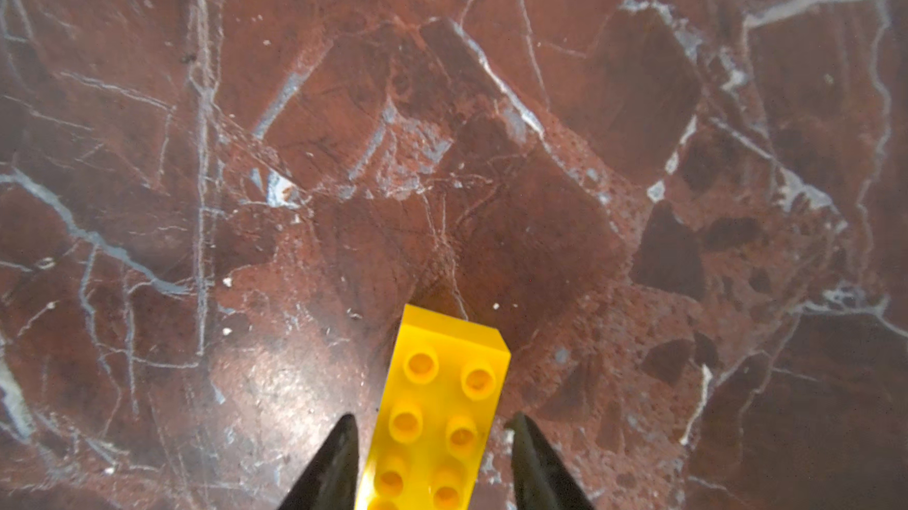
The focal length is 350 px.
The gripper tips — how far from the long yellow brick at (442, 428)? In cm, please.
The fingertips are 0.3 centimeters from the long yellow brick at (442, 428).
